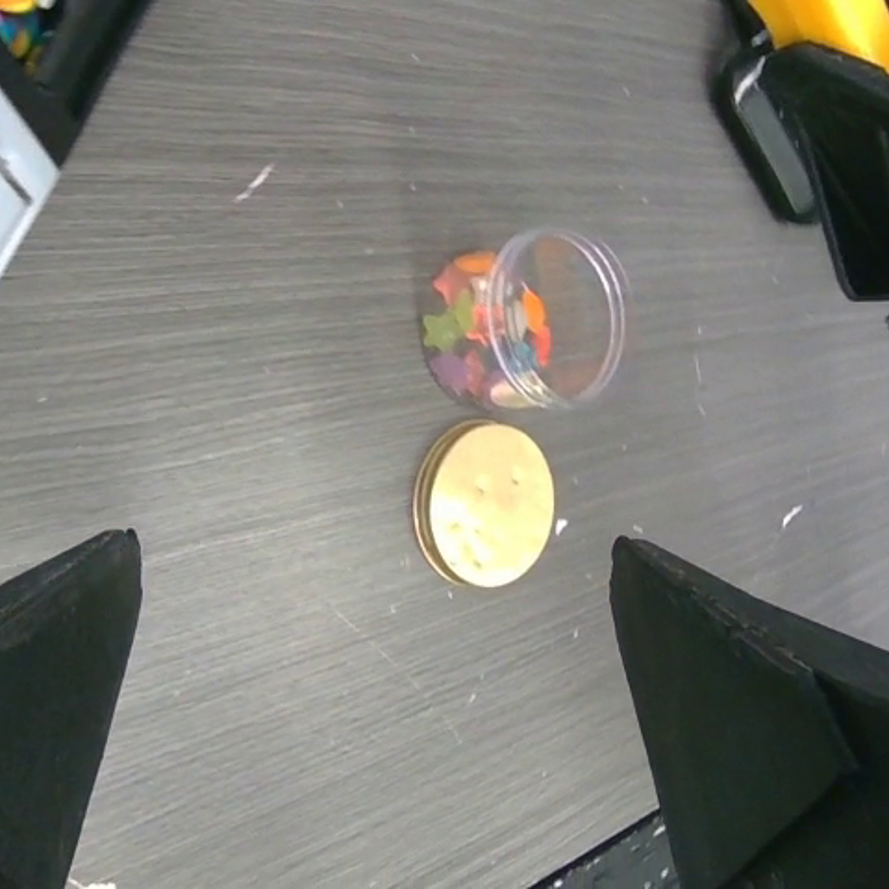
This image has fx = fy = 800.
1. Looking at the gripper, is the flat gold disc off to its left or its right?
right
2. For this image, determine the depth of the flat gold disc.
40.0 cm
